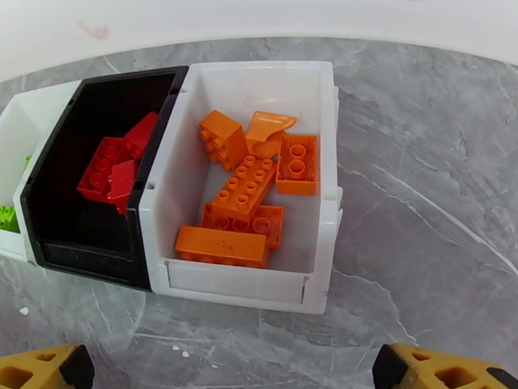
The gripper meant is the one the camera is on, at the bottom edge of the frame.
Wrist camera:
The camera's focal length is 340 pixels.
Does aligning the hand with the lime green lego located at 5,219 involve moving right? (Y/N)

N

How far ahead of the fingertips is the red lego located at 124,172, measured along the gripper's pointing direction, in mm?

168 mm

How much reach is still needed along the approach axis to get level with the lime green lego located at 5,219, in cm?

20.8 cm

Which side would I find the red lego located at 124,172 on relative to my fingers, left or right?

left

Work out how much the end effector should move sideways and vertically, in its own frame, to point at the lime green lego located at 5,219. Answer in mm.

left: 252 mm, down: 77 mm

